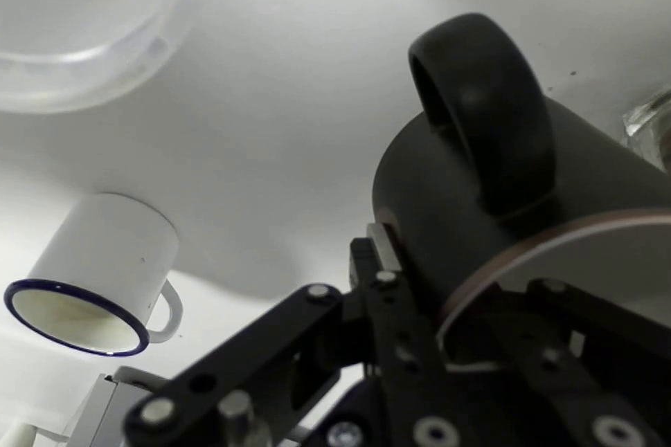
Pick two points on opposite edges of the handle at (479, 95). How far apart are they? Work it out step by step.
Physical size ≈ 4.8 cm
Edges: (443, 23), (533, 201)
Size in the image = √((533 − 443)² + (201 − 23)²) = 199 px
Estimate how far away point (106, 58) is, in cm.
25.5
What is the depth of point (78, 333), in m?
0.319
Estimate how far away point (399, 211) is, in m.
0.152
